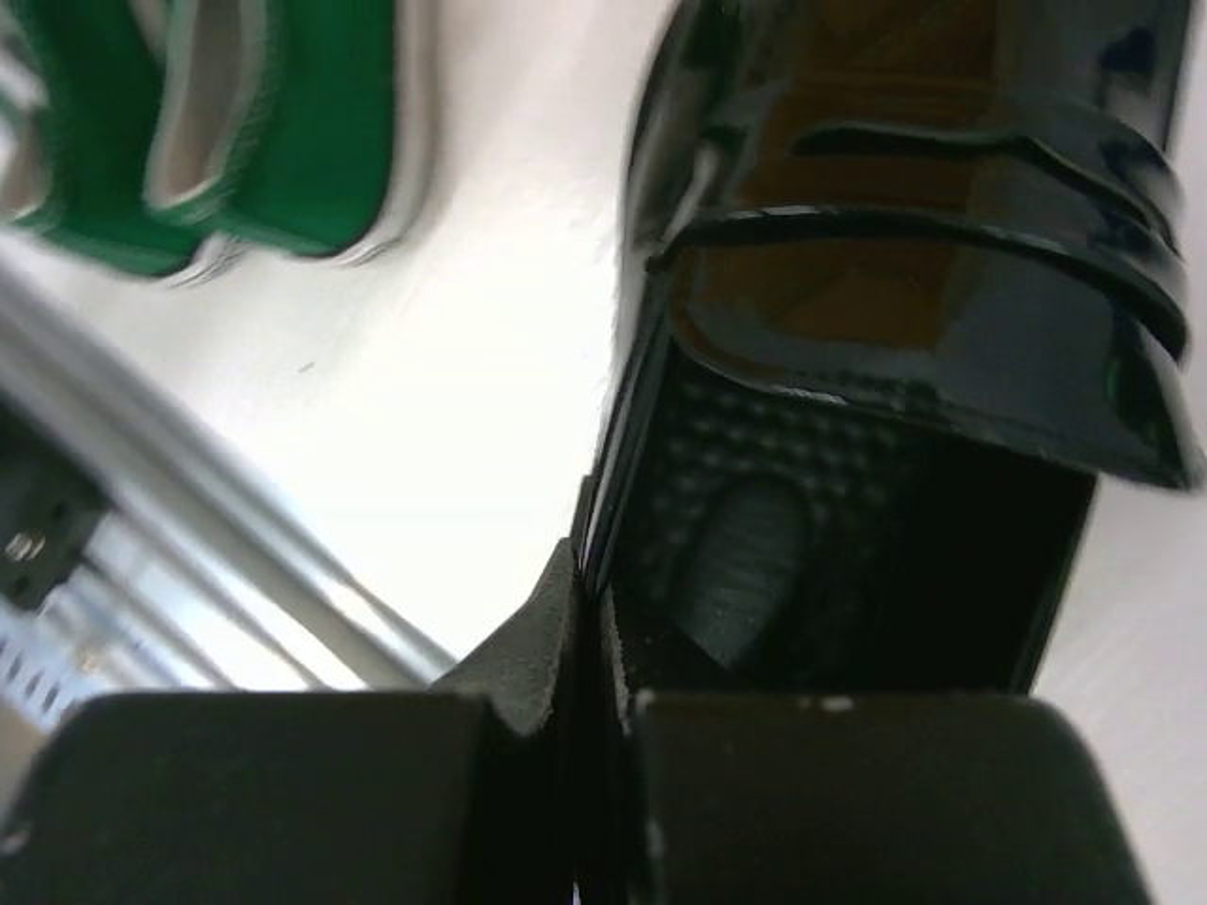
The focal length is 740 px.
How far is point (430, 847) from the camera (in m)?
0.03
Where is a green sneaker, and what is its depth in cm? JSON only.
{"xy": [291, 146], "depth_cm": 19.7}
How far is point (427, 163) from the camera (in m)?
0.24
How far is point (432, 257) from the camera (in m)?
0.25
